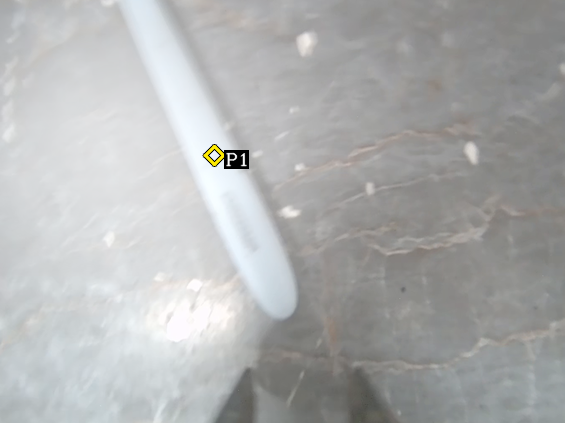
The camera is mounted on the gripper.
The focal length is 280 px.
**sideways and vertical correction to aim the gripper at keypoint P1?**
3.0 cm to the left / 6.5 cm up

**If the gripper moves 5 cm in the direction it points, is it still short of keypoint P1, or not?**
No

